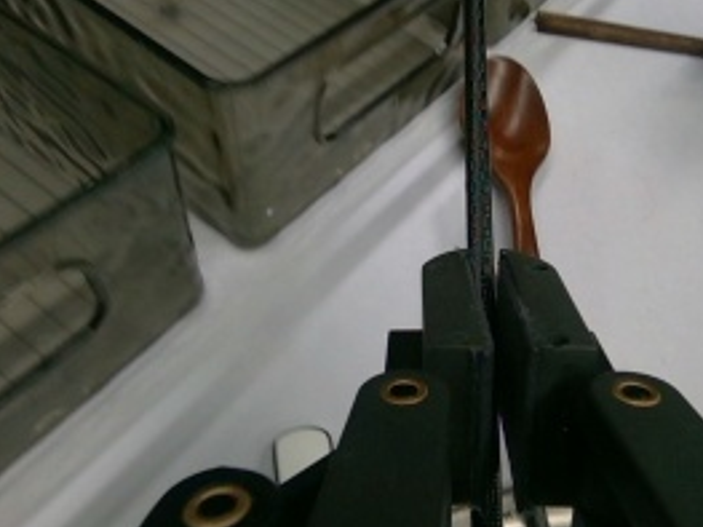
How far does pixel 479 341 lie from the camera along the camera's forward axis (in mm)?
76

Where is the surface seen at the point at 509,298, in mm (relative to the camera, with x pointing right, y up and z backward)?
(25, -5, -89)

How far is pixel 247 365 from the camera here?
0.20m

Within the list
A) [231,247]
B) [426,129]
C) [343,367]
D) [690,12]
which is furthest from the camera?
[690,12]

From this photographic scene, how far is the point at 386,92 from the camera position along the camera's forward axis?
8.78 inches

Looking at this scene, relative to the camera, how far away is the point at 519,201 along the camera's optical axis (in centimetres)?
22.6

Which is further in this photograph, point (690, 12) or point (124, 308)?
point (690, 12)

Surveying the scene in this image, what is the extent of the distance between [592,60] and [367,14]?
179 millimetres

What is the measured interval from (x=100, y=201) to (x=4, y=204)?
0.11m

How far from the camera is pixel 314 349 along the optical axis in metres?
0.20

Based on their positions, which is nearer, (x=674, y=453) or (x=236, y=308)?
(x=674, y=453)

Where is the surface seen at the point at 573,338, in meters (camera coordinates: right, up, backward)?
(0.029, -0.010, -0.074)

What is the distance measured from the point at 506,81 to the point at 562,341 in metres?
0.20

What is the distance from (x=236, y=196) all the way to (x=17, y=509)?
106 mm

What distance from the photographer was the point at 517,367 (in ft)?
0.26

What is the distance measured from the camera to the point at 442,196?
0.24m

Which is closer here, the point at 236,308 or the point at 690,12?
the point at 236,308

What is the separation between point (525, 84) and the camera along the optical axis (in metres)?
0.25

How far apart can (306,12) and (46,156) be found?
0.14 meters

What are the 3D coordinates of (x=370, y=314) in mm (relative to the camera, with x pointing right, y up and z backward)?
(7, -18, -209)

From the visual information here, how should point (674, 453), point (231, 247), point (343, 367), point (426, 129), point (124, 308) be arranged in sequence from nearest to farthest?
1. point (674, 453)
2. point (124, 308)
3. point (343, 367)
4. point (231, 247)
5. point (426, 129)

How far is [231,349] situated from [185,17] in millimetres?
176

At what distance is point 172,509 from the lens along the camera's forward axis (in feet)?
0.19
